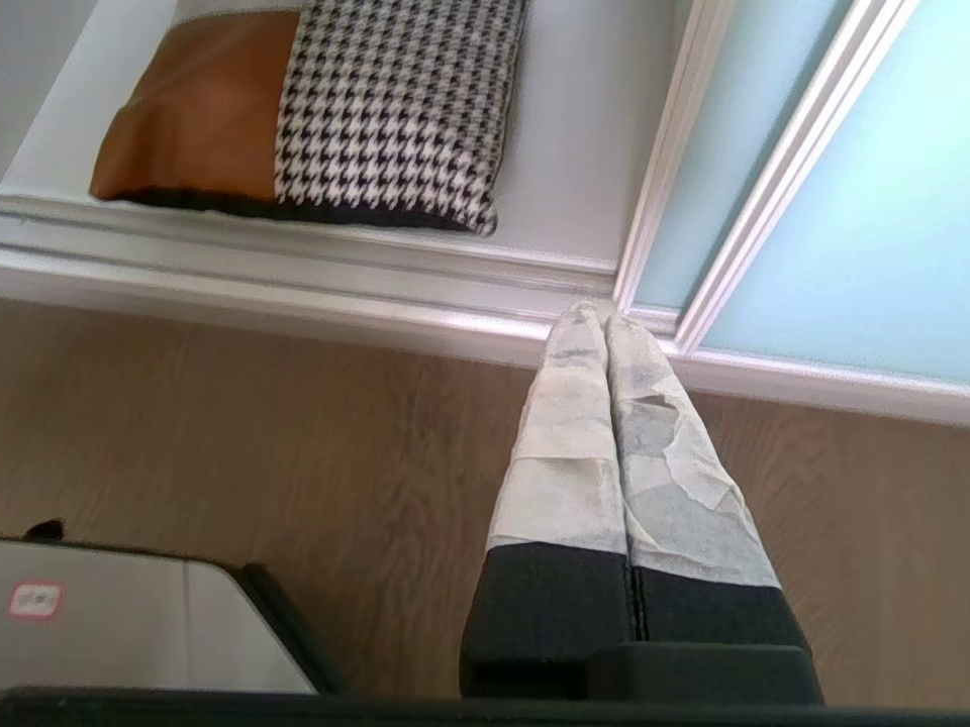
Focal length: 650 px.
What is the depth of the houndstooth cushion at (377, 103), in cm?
66.5
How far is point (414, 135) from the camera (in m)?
0.643
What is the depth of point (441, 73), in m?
0.675
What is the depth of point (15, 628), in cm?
42.7
